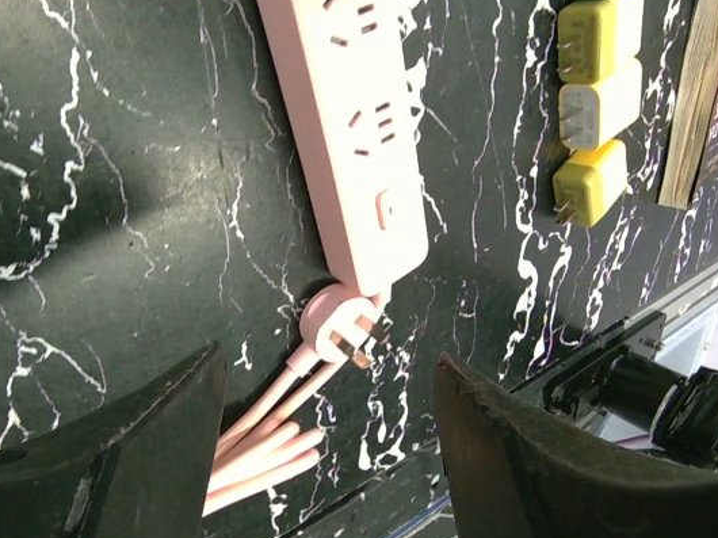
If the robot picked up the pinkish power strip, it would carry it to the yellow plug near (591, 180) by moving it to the right in the frame.
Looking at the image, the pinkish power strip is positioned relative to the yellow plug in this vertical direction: up.
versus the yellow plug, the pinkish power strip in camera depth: closer
